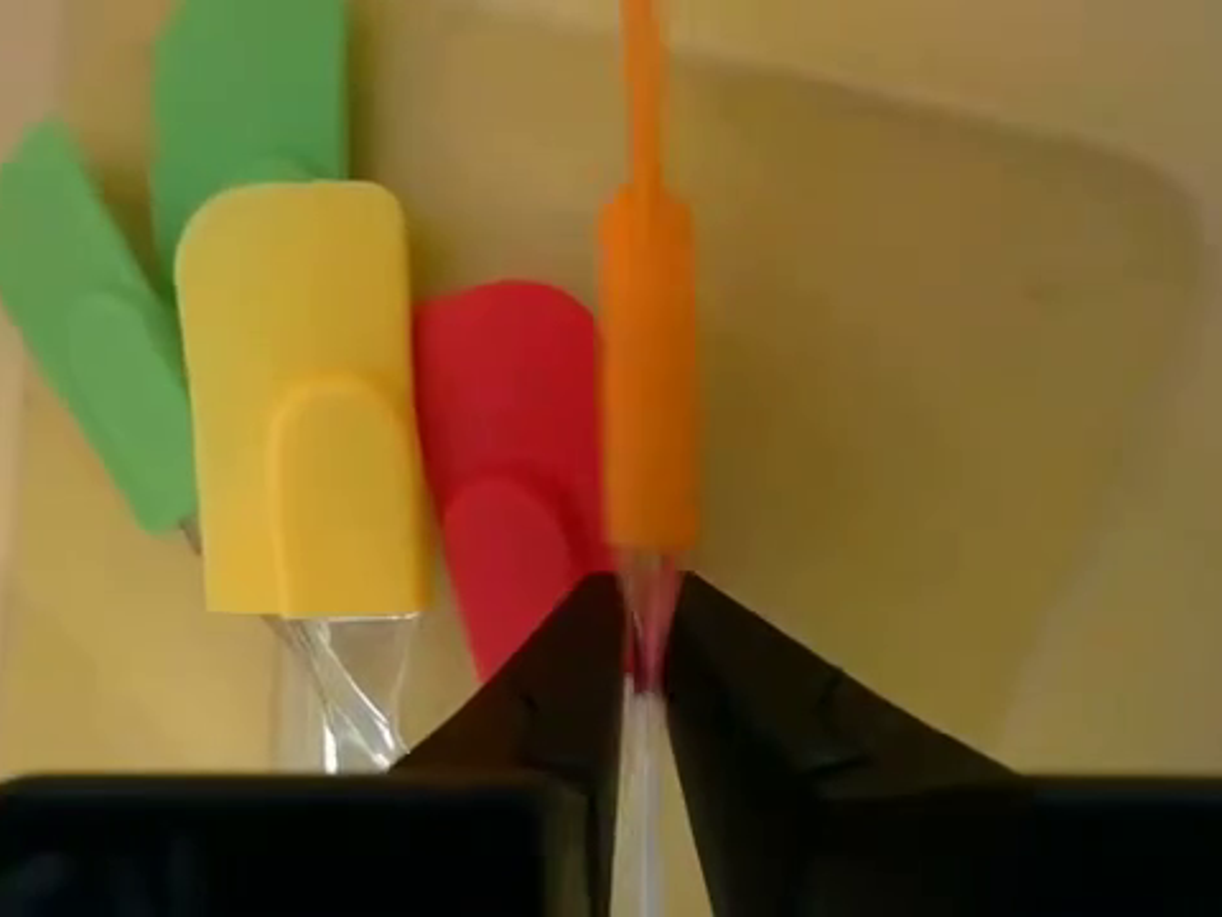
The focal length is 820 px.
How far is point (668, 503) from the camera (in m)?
0.105
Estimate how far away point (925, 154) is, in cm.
10.1
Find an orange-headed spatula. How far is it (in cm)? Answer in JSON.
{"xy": [647, 284], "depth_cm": 10.6}
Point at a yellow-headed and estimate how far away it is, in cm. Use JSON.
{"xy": [301, 383], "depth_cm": 11.0}
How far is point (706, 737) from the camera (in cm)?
8.2
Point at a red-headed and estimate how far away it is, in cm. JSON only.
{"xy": [505, 459], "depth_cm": 11.4}
